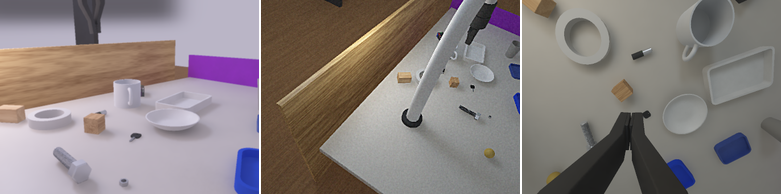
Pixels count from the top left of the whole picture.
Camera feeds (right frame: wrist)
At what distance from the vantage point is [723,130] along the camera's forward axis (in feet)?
1.396

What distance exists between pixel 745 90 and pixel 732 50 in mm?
123

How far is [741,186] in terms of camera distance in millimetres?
551

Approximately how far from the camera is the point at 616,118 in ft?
1.168

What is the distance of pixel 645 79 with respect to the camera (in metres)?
0.327

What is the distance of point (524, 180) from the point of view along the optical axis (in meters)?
0.392

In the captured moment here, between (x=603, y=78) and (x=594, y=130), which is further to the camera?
(x=594, y=130)

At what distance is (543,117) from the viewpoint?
1.067 ft

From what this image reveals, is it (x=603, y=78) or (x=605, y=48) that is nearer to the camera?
(x=605, y=48)

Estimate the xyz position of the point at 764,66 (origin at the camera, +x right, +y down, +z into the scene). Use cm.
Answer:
(31.3, -8.6, 35.5)

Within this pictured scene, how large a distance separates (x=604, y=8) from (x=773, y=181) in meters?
0.905

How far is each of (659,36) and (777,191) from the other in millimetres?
870

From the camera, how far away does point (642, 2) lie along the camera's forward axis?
26.4cm

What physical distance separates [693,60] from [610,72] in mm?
219

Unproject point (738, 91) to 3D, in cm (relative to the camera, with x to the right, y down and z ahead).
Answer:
(25.2, -1.5, 37.0)

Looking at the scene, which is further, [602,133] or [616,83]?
[602,133]

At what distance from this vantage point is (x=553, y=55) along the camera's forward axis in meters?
0.276
